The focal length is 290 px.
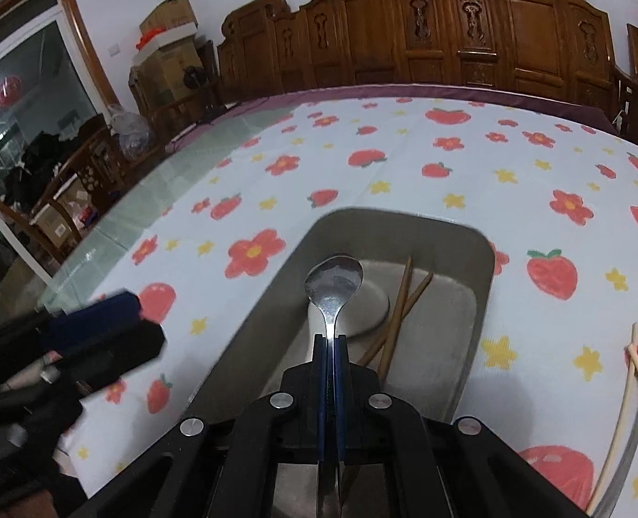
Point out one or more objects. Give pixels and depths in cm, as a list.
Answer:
- metal spoon (333, 281): 14.3 cm

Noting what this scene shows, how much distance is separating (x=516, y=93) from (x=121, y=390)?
128.7 cm

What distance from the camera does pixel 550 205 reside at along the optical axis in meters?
0.217

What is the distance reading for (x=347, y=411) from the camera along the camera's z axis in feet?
0.246

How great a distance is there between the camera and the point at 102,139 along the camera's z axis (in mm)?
882

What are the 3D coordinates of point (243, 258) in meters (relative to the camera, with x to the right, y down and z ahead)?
(-0.077, -0.001, 0.285)

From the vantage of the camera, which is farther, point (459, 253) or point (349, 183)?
point (349, 183)

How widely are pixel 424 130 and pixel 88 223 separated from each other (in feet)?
4.507

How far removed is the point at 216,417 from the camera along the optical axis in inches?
5.69

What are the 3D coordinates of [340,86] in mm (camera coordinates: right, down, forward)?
(95, -812, 1167)

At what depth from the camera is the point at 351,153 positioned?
1.249 ft

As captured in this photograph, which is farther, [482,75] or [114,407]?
[482,75]

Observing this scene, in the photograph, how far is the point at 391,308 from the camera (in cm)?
19.6

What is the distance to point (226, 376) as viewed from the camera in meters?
0.149

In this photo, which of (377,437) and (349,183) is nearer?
(377,437)

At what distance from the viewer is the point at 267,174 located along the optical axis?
406mm

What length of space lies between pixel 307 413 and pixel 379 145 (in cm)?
37.8

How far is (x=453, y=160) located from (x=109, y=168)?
144.3 cm
